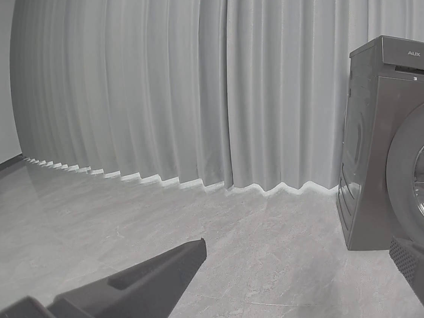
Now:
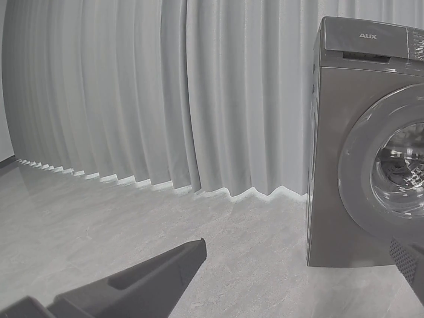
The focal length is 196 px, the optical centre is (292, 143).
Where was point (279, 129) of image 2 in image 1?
[311, 128]
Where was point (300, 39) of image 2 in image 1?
[335, 47]
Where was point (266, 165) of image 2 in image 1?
[298, 162]
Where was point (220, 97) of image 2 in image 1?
[258, 98]
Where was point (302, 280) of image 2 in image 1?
[346, 263]
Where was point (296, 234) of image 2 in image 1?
[331, 224]
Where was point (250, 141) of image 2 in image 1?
[284, 140]
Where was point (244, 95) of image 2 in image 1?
[279, 96]
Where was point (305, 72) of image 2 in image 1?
[338, 77]
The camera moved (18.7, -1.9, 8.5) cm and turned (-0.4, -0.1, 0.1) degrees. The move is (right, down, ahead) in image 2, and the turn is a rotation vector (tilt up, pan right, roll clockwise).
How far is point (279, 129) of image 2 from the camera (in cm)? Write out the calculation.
Same point in image 1: (311, 128)
Lens distortion: small
Corrected for the turn = (311, 128) rotated by (0.4, 0.1, -0.1) degrees = (311, 127)
Disparity in x = 311 - 279 = 32 px
Pixels from centre = 311 - 292 = 19 px
Depth = (focal length * move right - pixels from centre * move ahead) / disparity = (196 * 18.7 - 19 * 8.5) / 32 = (3665.2 - 161.5) / 32 = 3503.7 / 32 = 109.5 cm
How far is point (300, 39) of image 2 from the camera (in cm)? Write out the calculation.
Same point in image 1: (335, 47)
Lens distortion: too large to triangulate
Estimated depth ≈ 88.5 cm
